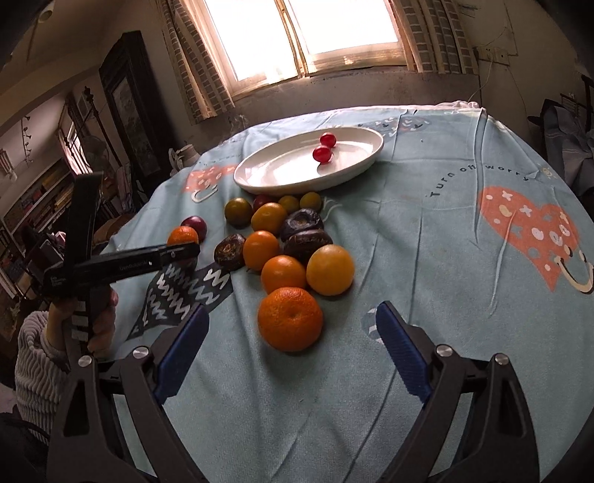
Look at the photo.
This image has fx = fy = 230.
Should a person facing the camera turn right to look at the cloth at pixel (460,229)?
No.

Someone says the dark brown fruit at pixel (229,250) is farther from the camera than the orange at pixel (289,315). Are they right?
Yes.

If this photo were cropped to just its left half, would most of the cloth at pixel (460,229) survive the crop?
No.

